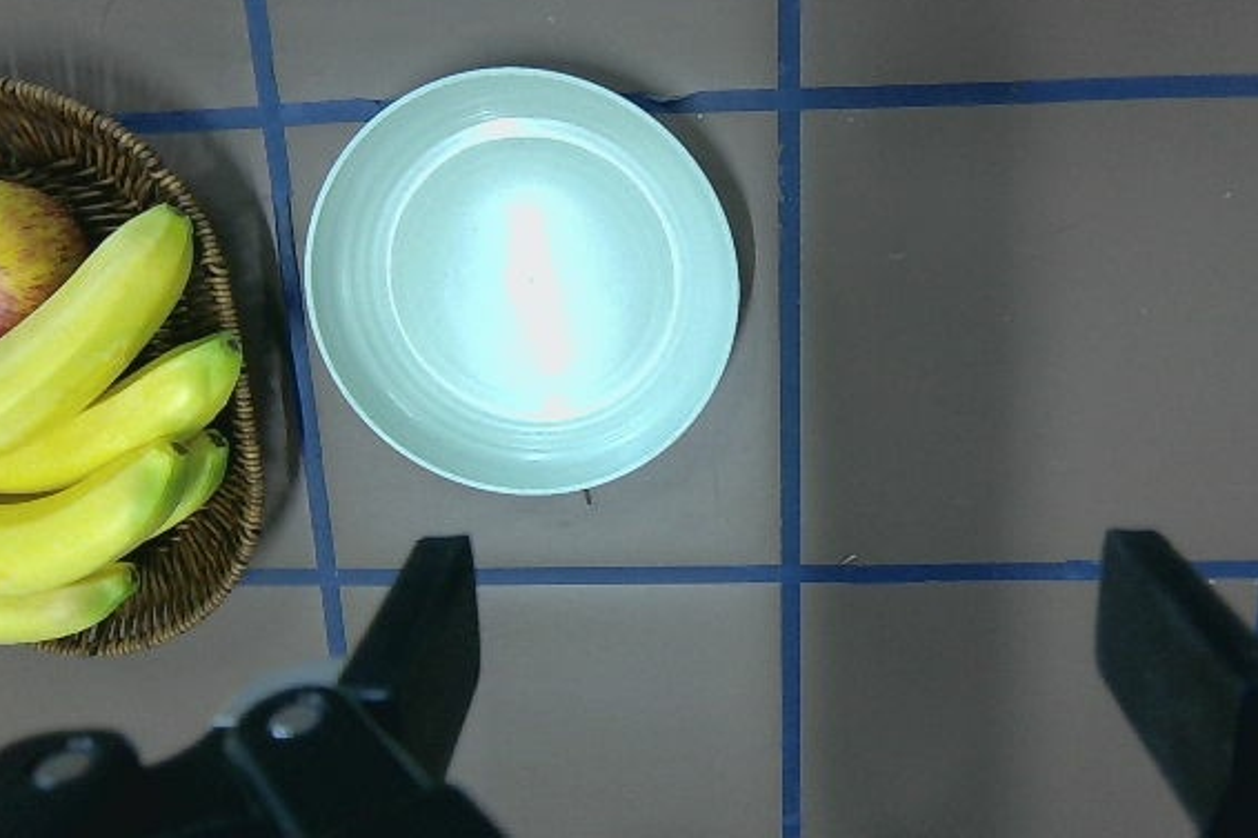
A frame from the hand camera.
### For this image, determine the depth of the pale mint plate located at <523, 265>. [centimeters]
About 48.3 cm.

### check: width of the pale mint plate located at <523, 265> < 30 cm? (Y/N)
Y

